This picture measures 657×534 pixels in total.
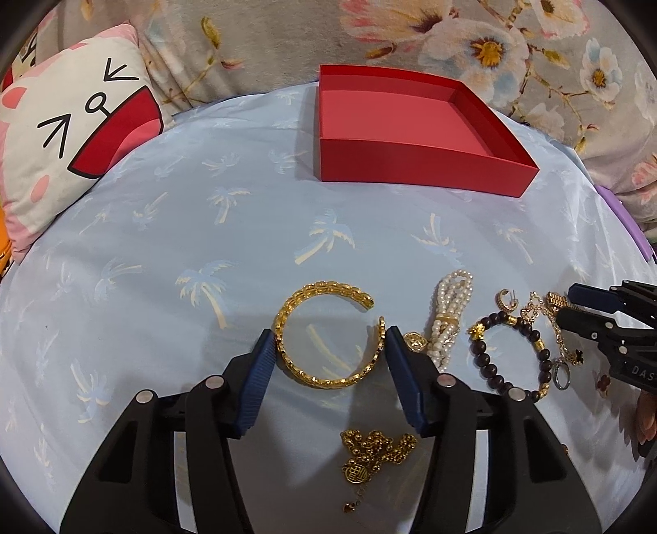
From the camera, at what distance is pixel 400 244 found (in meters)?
0.176

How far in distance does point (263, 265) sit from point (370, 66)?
0.359 m

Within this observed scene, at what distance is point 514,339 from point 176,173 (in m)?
0.355

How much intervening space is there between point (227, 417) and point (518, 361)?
0.158 m

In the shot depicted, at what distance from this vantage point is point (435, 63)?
1.007 feet

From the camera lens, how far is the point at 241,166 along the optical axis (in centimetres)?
24.3

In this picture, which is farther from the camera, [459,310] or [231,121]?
[231,121]

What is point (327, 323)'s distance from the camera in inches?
5.31

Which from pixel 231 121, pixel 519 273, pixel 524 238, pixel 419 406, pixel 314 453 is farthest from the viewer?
pixel 231 121

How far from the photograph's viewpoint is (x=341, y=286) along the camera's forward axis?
14.4 centimetres

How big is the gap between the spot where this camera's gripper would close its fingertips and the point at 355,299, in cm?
2.6

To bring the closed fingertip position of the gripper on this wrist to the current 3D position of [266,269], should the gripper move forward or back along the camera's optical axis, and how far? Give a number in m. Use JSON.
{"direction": "forward", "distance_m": 0.027}

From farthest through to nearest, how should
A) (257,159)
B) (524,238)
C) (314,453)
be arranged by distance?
1. (257,159)
2. (524,238)
3. (314,453)

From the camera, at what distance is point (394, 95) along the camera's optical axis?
335mm

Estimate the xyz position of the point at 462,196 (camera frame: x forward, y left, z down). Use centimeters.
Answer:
(22.1, -13.5, -7.0)

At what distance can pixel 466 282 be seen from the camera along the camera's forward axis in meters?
0.142

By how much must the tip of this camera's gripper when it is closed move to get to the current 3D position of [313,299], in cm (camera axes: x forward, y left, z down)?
(1.4, 0.8, -1.6)

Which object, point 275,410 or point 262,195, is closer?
point 275,410

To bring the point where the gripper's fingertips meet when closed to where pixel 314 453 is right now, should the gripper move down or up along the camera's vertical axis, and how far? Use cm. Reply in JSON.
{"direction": "down", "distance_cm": 4.9}

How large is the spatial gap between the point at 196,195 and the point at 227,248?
0.089m

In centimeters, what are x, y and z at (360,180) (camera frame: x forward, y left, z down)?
(22.2, -2.9, -8.0)

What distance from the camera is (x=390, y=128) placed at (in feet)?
0.917

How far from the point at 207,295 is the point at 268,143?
207 mm

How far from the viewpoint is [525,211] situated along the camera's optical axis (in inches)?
8.53

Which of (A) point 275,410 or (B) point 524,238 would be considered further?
(B) point 524,238

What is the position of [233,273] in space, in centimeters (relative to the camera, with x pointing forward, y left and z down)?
(15.4, 6.1, 0.4)

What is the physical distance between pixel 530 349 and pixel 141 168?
0.449 m
